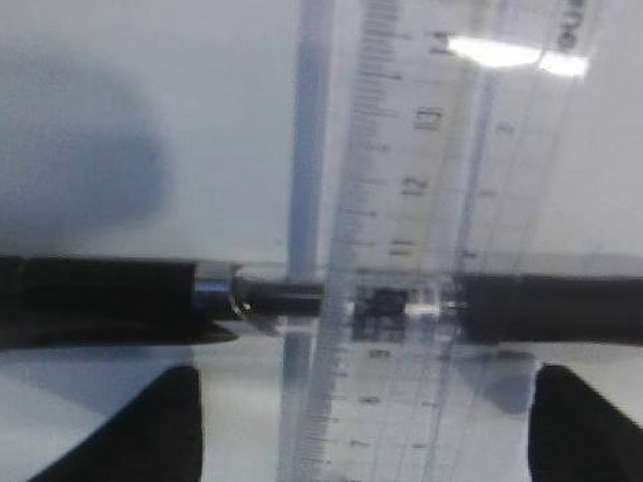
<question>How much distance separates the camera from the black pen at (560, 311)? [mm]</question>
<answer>111 mm</answer>
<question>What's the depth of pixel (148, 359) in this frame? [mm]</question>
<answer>119 mm</answer>
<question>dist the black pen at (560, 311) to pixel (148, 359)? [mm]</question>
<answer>71 mm</answer>
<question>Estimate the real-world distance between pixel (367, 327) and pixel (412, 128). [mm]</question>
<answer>33 mm</answer>
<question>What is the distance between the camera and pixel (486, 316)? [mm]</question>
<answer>111 mm</answer>
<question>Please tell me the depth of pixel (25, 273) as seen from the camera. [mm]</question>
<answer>104 mm</answer>
